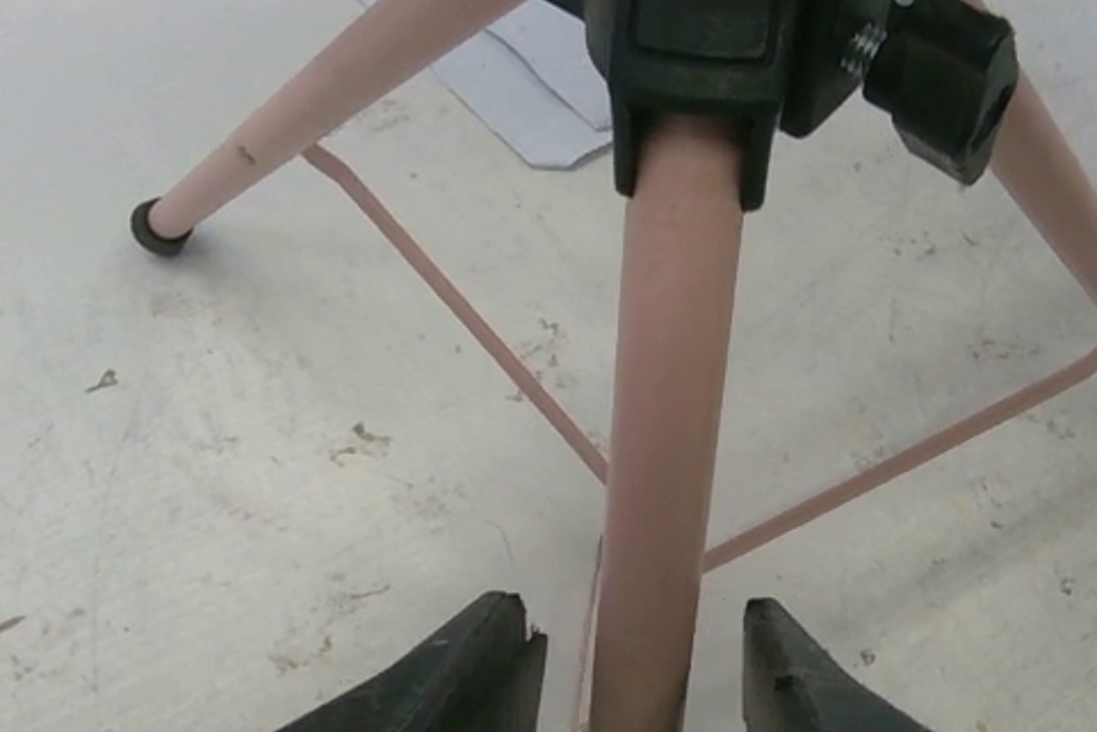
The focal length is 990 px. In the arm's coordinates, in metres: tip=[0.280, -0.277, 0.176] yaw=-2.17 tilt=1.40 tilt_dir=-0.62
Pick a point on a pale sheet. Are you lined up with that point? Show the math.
Pale sheet: pixel (537, 103)
Where the gripper would land if it went straight down: (631, 614)
Error right in the picture: about -0.039 m
Error up in the picture: about 0.299 m
Picture right, in the arm's axes = (cos(yaw), sin(yaw)) = (cos(-2.17), sin(-2.17)) = (-0.564, -0.826)
Picture up, in the arm's axes = (-sin(yaw), cos(yaw)) = (0.826, -0.564)
Move = error right * picture right + error up * picture up = -0.039 * (-0.564, -0.826) + 0.299 * (0.826, -0.564) = (0.269, -0.136) m
New position = tip + move = (0.280, -0.277) + (0.269, -0.136) = (0.549, -0.413) m
Distance to move = sqrt(0.269^2 + (-0.136)^2) = 0.301 m
Lined up (within 0.02 m)? 0.301 >= 0.02, so no
